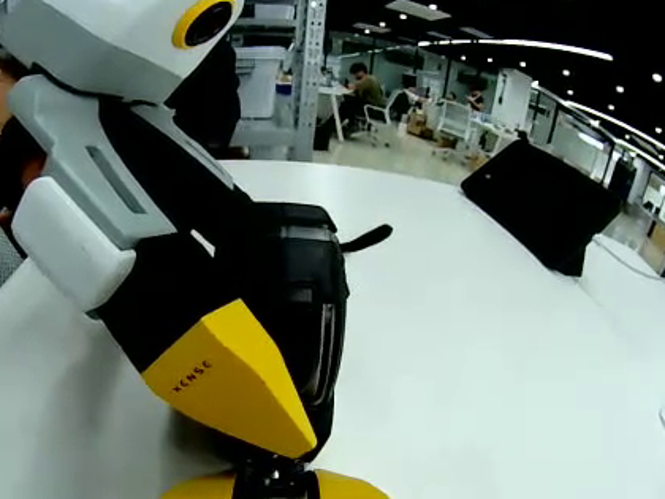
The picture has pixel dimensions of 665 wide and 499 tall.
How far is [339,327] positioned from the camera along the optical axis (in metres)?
0.10

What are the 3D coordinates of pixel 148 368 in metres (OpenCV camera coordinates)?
(-0.043, 0.027, 0.066)

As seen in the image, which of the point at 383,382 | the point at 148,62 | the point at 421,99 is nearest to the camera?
the point at 148,62

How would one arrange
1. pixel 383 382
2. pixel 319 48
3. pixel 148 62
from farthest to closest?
1. pixel 319 48
2. pixel 383 382
3. pixel 148 62

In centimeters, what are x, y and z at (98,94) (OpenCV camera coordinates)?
(-7.0, -5.4, 8.0)

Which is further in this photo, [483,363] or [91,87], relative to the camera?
[483,363]

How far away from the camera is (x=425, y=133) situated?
481.0 centimetres

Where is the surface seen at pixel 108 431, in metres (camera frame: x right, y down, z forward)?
(-0.100, 0.080, 0.110)

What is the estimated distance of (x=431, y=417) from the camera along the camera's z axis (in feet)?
0.50

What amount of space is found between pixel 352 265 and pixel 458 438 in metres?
0.15

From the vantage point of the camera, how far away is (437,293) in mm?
252

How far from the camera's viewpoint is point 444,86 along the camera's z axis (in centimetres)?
508.3

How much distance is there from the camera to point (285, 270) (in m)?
0.10

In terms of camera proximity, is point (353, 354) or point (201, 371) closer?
point (201, 371)

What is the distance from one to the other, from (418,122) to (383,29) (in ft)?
6.52

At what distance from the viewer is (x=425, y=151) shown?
4.21 m

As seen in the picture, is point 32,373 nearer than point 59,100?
No

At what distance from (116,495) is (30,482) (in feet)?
0.15

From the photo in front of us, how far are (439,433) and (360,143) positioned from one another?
4.19 m

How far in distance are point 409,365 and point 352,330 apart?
4.1cm

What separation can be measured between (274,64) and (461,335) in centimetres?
102.4

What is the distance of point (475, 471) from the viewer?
0.417ft

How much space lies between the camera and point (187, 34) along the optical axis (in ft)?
0.28
